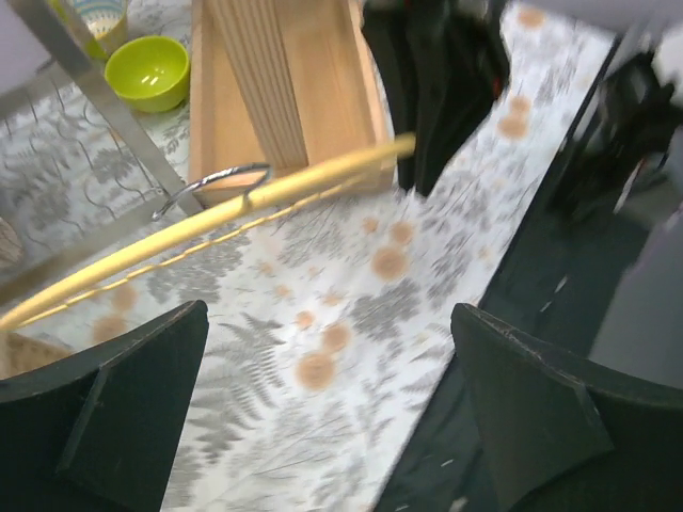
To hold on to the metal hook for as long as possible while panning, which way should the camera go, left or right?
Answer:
left
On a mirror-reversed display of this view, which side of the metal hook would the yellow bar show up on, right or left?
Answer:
left
